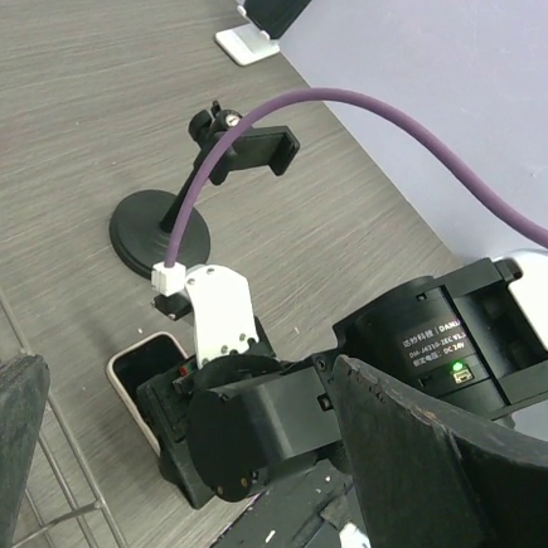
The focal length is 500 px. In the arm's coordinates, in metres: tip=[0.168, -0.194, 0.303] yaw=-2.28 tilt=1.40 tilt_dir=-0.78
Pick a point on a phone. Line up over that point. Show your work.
Phone: at (155, 355)
Where the gripper would land: (47, 496)
Error right in the image ~ 0.081 m
Error up in the image ~ 0.130 m
Image right, in the arm's axes = (cos(yaw), sin(yaw)) = (cos(-2.28), sin(-2.28)) = (-0.651, -0.759)
Image up, in the arm's axes = (-sin(yaw), cos(yaw)) = (0.759, -0.651)
Move = error right * image right + error up * image up = 0.081 * (-0.651, -0.759) + 0.130 * (0.759, -0.651) = (0.046, -0.146) m
Target = tip + move = (0.168, -0.194) + (0.046, -0.146) = (0.214, -0.340) m
Length of the move = sqrt(0.046**2 + (-0.146)**2) = 0.153 m
Lined up before the move (within 0.02 m)? 0.153 >= 0.02, so no
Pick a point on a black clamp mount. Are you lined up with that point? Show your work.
Black clamp mount: at (144, 217)
Where the gripper would land: (47, 496)
Error right in the image ~ 0.057 m
Error up in the image ~ 0.277 m
Image right, in the arm's axes = (cos(yaw), sin(yaw)) = (cos(-2.28), sin(-2.28)) = (-0.651, -0.759)
Image up, in the arm's axes = (-sin(yaw), cos(yaw)) = (0.759, -0.651)
Move = error right * image right + error up * image up = 0.057 * (-0.651, -0.759) + 0.277 * (0.759, -0.651) = (0.173, -0.224) m
Target = tip + move = (0.168, -0.194) + (0.173, -0.224) = (0.341, -0.418) m
Length of the move = sqrt(0.173**2 + (-0.224)**2) = 0.283 m
Lined up (within 0.02 m)? 0.283 >= 0.02, so no
